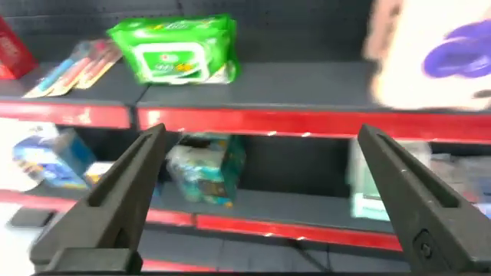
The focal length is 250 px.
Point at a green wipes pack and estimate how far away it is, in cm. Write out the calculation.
Position in the image: (173, 47)
Opposite edges: (123, 53), (233, 48)
Size in pixels = sqrt((233 - 123)**2 + (53 - 48)**2) = 110 px
True size ~ 18.5 cm
Depth = focal length * true size / size in pixels = 250 * 18.5 / 110 = 42.0 cm
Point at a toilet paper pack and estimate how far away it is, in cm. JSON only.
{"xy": [437, 54], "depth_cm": 29.7}
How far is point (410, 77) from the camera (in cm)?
32.2
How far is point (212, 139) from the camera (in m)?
0.634
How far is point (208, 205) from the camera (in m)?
0.718
